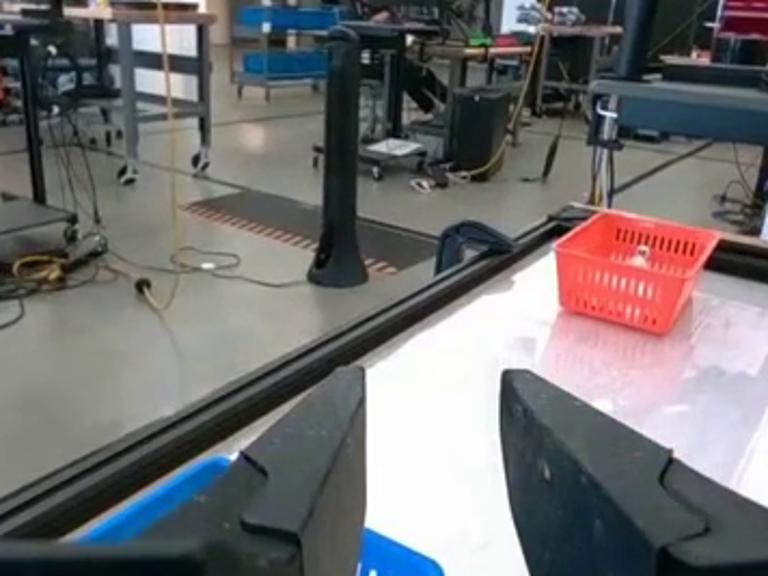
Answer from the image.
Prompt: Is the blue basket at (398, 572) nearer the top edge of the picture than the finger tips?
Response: no

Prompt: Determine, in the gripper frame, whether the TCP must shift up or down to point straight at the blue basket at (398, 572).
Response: down

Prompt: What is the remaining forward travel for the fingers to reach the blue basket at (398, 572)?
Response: ~9.4 cm

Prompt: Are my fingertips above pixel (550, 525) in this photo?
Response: yes

